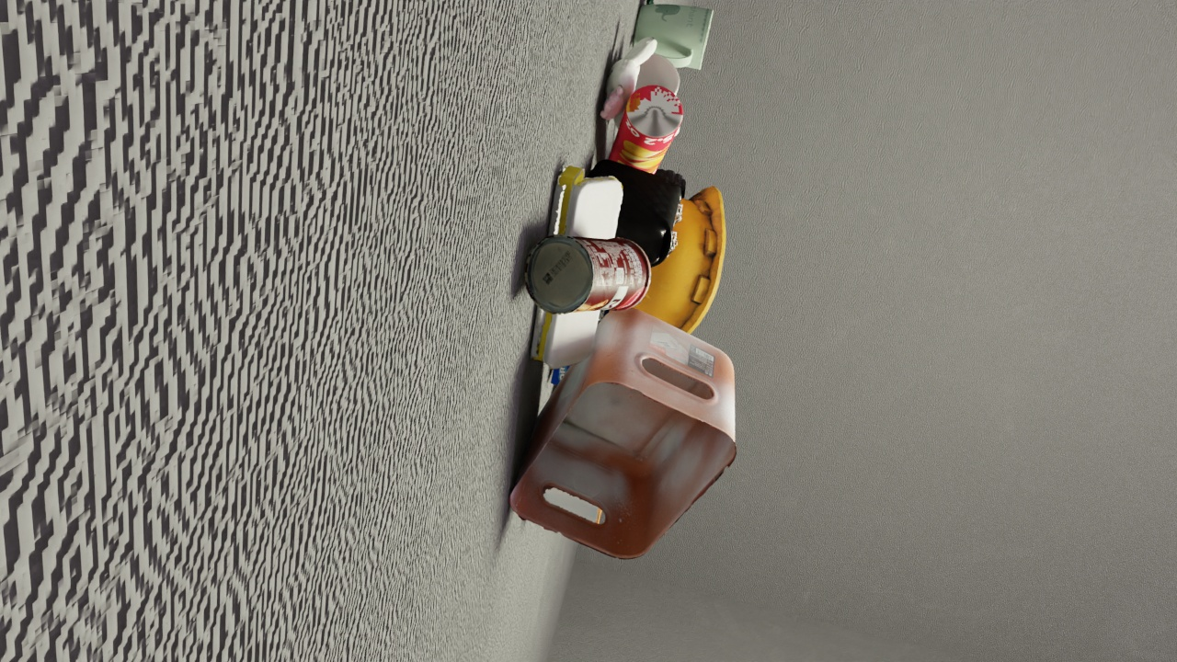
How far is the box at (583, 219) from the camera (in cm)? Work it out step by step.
Edges: (582, 169), (550, 368)
True size ≈ 20.6 cm
Size in pixels = √((582 − 550)² + (368 − 169)²) = 202 px
Focal length ≈ 840 px
Distance from the camera = focal length × true size / size in pixels = 840 × 20.6 / 202 = 85.7 cm
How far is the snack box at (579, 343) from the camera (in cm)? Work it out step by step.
Edges: (554, 315), (554, 386)
True size ≈ 10.1 cm
Size in pixels = 386 − 315 = 71 px
Distance from the camera = focal length × true size / size in pixels = 840 × 10.1 / 71 = 119.5 cm
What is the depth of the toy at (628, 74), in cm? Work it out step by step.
Edges: (647, 37), (603, 119)
True size ≈ 11.3 cm
Size in pixels = √((647 − 603)² + (119 − 37)²) = 93 px
Distance from the camera = focal length × true size / size in pixels = 840 × 11.3 / 93 = 102.1 cm
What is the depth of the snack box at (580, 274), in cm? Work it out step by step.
Edges: (525, 274), (650, 274)
True size ≈ 11.5 cm
Size in pixels = 650 − 525 = 125 px
Distance from the camera = focal length × true size / size in pixels = 840 × 11.5 / 125 = 77.3 cm
